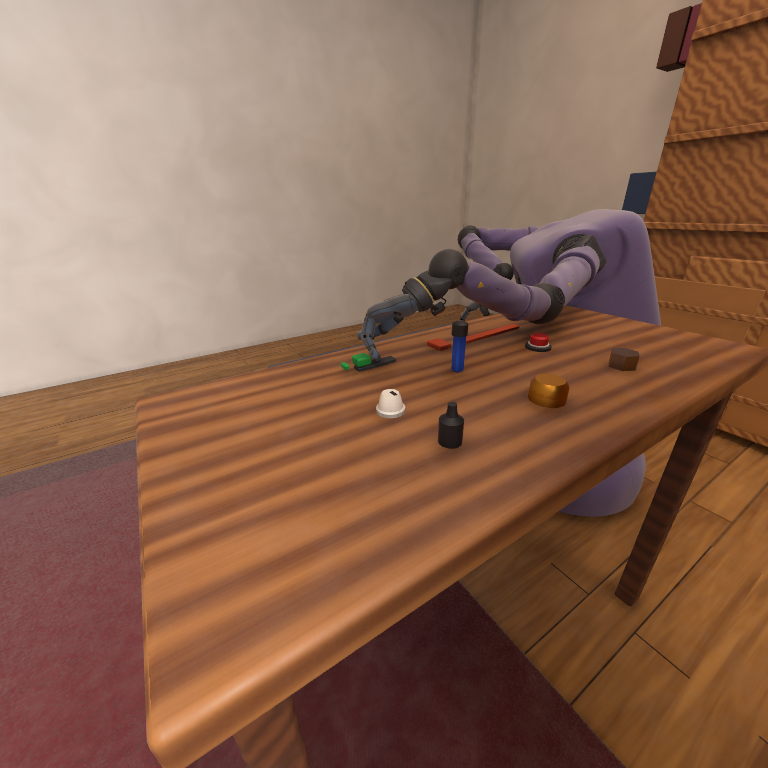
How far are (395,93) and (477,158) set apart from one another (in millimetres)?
991

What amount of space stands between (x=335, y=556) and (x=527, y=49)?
3.997m

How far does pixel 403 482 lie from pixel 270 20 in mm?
3351

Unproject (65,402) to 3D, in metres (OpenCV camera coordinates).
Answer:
(-2.025, 0.118, 2.303)

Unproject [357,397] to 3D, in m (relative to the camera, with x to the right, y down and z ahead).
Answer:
(-0.043, 0.022, 0.587)

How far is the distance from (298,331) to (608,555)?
111.55 inches

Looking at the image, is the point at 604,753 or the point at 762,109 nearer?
the point at 604,753

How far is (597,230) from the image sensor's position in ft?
3.354

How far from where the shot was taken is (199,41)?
2.284 m

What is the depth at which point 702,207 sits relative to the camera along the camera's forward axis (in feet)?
5.359

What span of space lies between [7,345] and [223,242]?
1.513 meters

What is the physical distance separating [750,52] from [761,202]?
561 mm

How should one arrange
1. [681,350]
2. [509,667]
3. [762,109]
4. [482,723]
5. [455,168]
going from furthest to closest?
[455,168], [762,109], [509,667], [482,723], [681,350]

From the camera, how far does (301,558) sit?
1.052 feet

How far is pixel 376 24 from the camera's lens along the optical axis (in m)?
2.779

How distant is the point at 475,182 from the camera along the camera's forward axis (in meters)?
3.641

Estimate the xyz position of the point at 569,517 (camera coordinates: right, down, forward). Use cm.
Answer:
(70.3, 50.6, 137.3)

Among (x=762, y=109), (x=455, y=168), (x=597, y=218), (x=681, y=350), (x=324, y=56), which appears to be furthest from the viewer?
(x=455, y=168)

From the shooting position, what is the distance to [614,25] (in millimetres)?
2389

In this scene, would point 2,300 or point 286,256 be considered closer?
point 2,300

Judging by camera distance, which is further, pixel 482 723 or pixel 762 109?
pixel 762 109

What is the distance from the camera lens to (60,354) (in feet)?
8.123

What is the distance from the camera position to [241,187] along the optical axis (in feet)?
8.828
